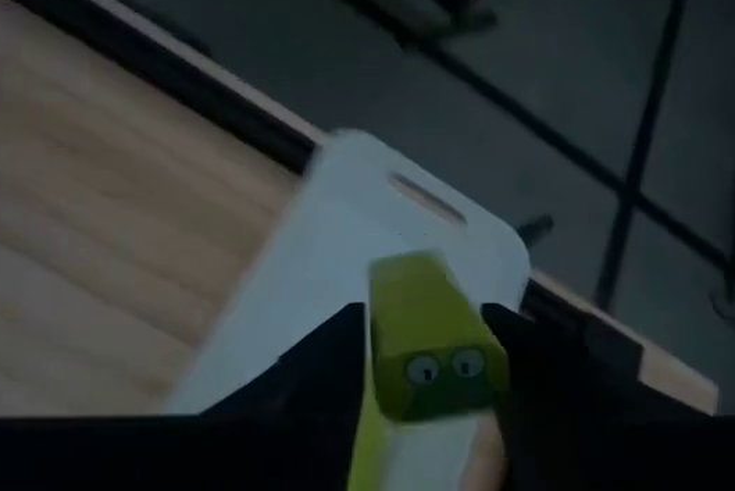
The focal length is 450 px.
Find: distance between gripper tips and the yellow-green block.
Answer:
Close to 1.1 in.
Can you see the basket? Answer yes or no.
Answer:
No.
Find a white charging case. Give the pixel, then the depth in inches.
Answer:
I can't see the white charging case here.
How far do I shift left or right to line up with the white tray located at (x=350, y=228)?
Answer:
From here, 1.2 in left.
